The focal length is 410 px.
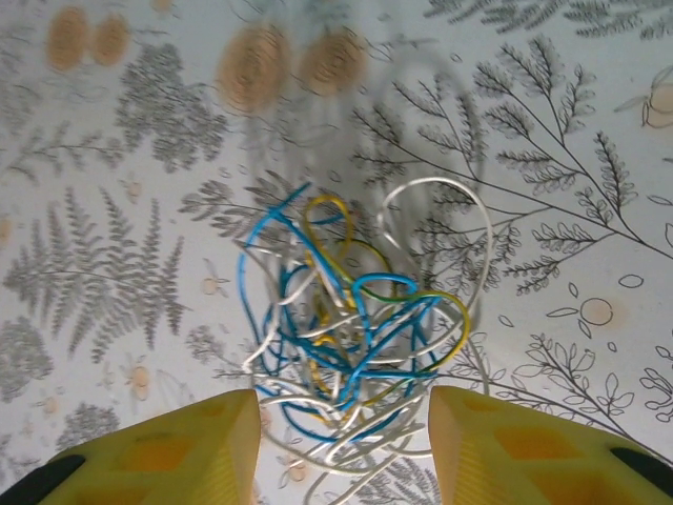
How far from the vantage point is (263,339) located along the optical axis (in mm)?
183

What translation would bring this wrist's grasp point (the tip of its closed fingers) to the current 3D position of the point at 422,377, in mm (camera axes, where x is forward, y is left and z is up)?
(59, -29, -11)

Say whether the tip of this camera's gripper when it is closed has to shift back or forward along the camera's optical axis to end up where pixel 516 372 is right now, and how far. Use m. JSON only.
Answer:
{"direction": "forward", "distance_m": 0.048}

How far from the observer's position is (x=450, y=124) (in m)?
0.153

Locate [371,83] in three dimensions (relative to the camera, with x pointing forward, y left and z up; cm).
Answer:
(16.6, -1.3, 6.8)

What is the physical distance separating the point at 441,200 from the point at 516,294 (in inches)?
1.69

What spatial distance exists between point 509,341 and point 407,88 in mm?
102

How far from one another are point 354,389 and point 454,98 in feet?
0.365

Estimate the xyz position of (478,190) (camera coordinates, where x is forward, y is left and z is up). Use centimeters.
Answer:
(14.8, -5.0, 2.2)

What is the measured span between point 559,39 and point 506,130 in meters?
0.034

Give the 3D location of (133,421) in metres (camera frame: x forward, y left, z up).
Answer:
(0.216, 0.110, -0.090)

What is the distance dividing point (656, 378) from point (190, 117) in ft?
0.716

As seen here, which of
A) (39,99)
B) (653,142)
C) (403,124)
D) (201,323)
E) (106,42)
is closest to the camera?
(653,142)

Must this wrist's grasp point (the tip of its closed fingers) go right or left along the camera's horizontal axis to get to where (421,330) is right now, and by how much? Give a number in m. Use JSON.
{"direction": "right", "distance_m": 0.029}

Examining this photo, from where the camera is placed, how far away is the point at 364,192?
16.6 cm

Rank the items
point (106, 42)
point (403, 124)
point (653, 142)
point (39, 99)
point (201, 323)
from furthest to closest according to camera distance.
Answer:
point (39, 99), point (106, 42), point (201, 323), point (403, 124), point (653, 142)

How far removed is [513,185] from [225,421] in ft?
0.393

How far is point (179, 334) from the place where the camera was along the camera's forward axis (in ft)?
0.670

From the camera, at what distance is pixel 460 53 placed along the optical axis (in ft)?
0.499

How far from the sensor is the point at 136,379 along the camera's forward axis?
8.50 inches

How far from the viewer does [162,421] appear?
0.245ft

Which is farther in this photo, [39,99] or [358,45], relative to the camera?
[39,99]

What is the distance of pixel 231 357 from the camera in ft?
0.624

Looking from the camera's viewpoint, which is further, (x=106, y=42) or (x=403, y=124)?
(x=106, y=42)

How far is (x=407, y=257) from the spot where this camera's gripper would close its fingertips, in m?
0.077

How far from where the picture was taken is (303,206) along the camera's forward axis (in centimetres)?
17.7
